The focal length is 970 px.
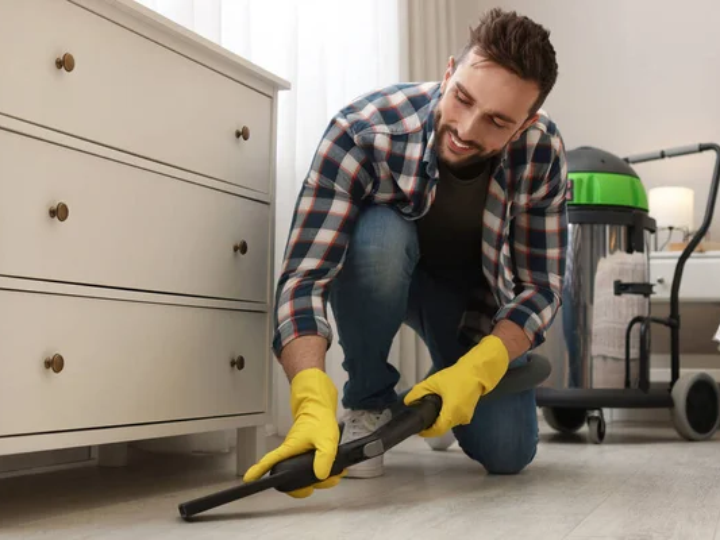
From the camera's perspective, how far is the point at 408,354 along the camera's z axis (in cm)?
296

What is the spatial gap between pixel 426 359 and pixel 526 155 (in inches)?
63.9

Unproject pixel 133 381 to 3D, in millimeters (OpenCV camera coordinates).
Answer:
(-327, 161, 1403)

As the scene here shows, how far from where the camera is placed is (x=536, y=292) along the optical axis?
1.60 m

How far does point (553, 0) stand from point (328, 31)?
1457 mm

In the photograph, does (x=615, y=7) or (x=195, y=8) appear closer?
(x=195, y=8)

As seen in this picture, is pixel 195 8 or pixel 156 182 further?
pixel 195 8

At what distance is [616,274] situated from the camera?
256 cm

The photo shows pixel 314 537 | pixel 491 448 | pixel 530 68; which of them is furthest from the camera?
pixel 491 448

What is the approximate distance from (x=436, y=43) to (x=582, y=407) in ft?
5.11

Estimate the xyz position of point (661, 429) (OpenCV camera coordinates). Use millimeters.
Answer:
(935, 497, 2995)

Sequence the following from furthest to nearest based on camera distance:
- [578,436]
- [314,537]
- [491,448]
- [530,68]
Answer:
[578,436] → [491,448] → [530,68] → [314,537]

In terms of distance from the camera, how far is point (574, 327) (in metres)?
2.56

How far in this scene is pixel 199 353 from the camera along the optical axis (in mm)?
1550

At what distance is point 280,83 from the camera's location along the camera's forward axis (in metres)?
1.77

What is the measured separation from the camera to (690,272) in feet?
9.97

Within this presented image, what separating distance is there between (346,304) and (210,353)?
0.77 ft

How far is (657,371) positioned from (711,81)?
3.70 ft

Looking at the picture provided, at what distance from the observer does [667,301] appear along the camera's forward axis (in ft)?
10.4

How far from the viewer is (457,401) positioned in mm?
1381

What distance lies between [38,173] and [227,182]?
44 cm

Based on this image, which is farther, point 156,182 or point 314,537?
point 156,182

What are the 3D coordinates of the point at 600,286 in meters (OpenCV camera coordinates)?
(0.64, 0.04, 2.56)
